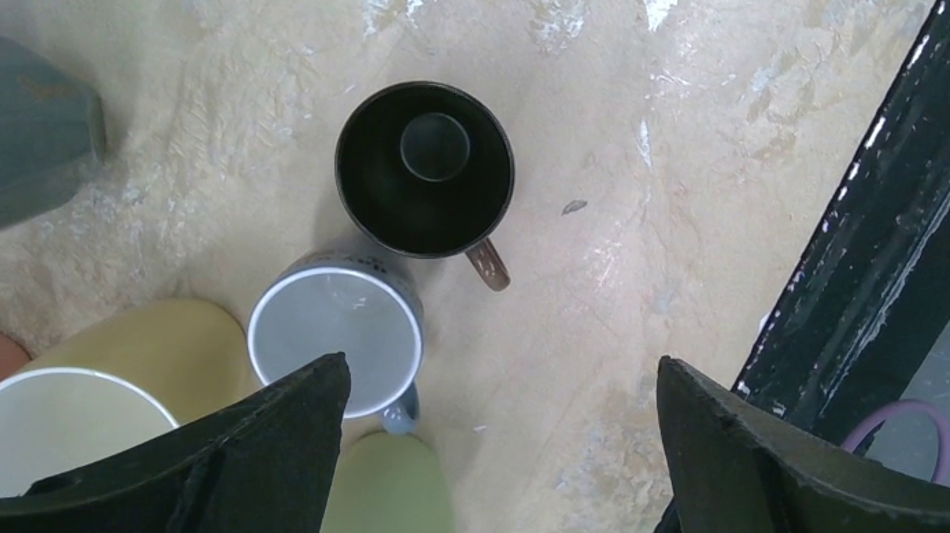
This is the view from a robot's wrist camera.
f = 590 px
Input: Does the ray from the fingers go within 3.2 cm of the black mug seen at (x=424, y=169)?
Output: Nope.
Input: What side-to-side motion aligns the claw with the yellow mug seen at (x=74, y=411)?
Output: 19.3 cm left.
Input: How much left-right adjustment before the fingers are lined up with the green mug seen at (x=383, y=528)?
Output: 6.1 cm left.
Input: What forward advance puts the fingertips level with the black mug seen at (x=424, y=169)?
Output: 15.9 cm.
